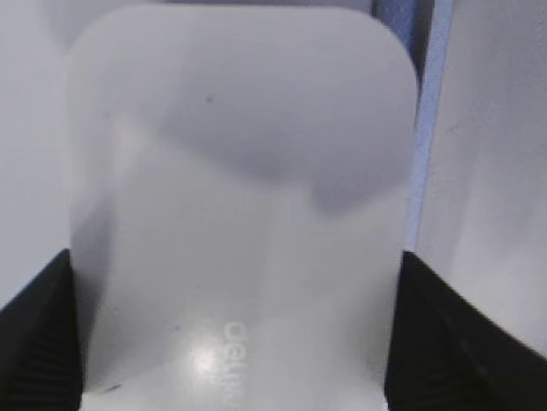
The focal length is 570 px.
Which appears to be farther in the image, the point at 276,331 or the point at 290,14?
the point at 276,331

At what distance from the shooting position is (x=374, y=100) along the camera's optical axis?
9.6 cm

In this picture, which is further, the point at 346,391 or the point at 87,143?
the point at 346,391

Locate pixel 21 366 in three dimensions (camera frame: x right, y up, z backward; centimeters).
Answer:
(-3.5, -2.2, -8.0)

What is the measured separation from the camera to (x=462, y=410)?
0.08 m

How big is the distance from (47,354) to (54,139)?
0.199ft

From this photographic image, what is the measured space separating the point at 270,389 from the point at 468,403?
0.157 feet

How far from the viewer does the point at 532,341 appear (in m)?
0.19

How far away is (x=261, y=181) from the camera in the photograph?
0.324ft

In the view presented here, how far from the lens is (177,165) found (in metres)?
0.10

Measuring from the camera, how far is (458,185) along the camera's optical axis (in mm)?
159

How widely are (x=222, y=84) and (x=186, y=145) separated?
1.2 cm

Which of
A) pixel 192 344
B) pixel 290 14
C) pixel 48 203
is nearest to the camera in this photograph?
pixel 290 14

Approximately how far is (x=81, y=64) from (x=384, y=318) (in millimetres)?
70

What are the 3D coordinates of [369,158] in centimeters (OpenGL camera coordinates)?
(1.7, 0.8, -9.9)

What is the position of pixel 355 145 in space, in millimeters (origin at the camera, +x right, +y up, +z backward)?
(14, 10, -98)

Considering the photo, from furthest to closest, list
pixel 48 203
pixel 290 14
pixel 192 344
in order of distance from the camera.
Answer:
pixel 48 203
pixel 192 344
pixel 290 14

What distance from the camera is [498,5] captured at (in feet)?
0.45

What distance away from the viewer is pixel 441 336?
0.09m

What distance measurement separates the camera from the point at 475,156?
15.5cm

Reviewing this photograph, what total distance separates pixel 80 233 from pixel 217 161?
2.8 cm

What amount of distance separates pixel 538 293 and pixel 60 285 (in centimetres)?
14.1

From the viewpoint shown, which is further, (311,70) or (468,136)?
(468,136)
